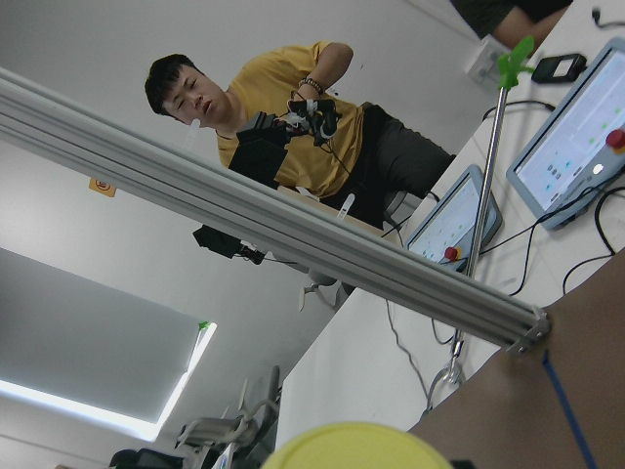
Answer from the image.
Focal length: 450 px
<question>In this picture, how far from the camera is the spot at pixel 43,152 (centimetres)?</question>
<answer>~44.9cm</answer>
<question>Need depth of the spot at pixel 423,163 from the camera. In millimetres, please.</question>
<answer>~1360mm</answer>
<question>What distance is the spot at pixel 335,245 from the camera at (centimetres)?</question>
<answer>~51.1cm</answer>
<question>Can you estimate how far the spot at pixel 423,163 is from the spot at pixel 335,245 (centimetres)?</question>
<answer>~93.0cm</answer>
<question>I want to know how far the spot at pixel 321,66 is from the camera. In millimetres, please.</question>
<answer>~1417mm</answer>
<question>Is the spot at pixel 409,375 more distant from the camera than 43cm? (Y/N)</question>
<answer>Y</answer>
